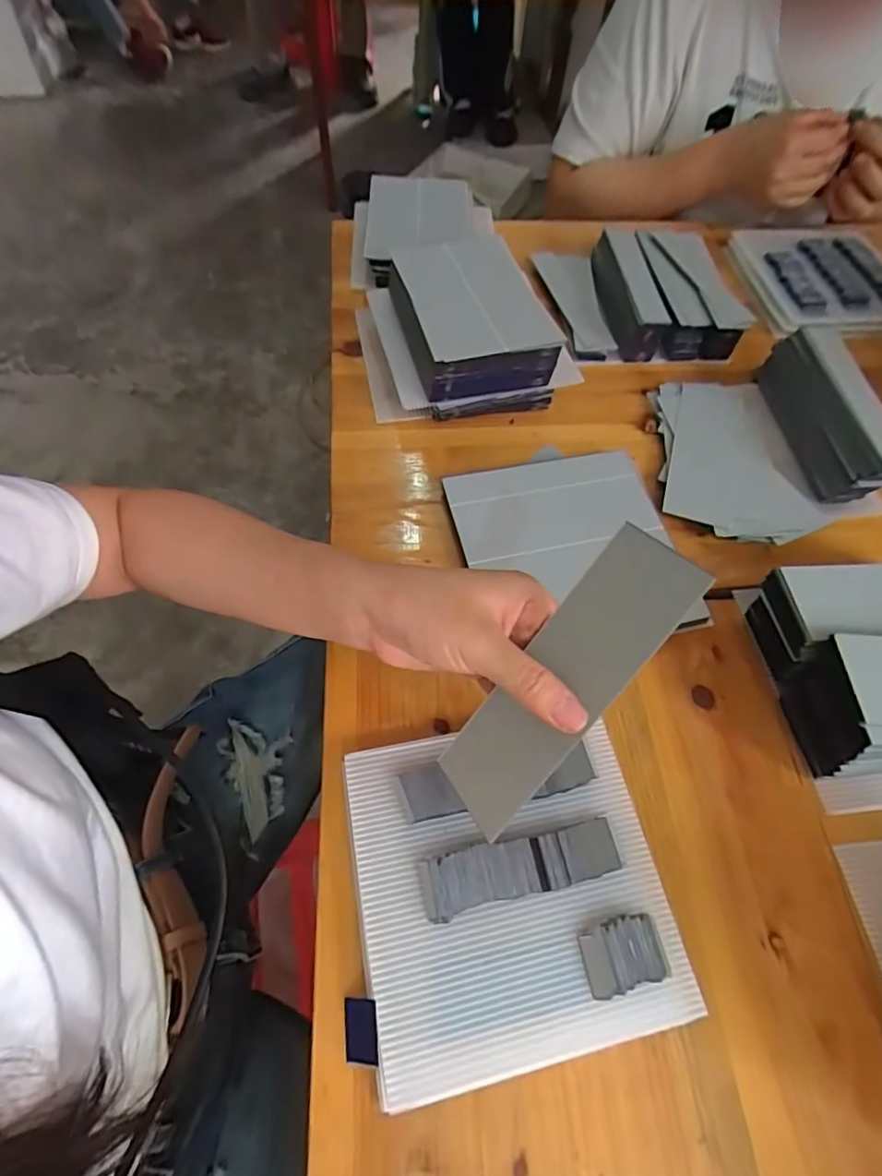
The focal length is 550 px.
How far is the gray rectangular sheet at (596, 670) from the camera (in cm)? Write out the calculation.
Edges: (673, 549), (463, 803)
True size ≈ 15.4 cm
Size in the image = sqrt((673 - 463)^2 + (803 - 549)^2) = 330 px
Distance = focal length * true size / size in the image = 550 * 15.4 / 330 = 25.7 cm
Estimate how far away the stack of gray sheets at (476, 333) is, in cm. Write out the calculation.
Edges: (451, 240), (503, 395)
True size ≈ 14.5 cm
Size in the image = sqrt((503 - 451)^2 + (395 - 240)^2) = 163 px
Distance = focal length * true size / size in the image = 550 * 14.5 / 163 = 48.9 cm
